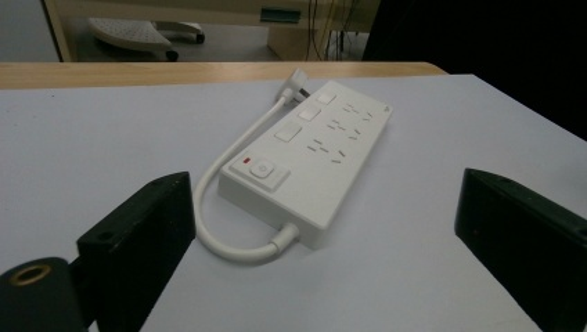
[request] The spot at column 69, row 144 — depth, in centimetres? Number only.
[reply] 23.2
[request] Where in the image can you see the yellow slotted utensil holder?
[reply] not in frame
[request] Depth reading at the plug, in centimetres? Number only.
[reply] 33.4
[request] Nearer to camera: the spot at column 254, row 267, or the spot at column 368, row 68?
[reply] spot at column 254, row 267
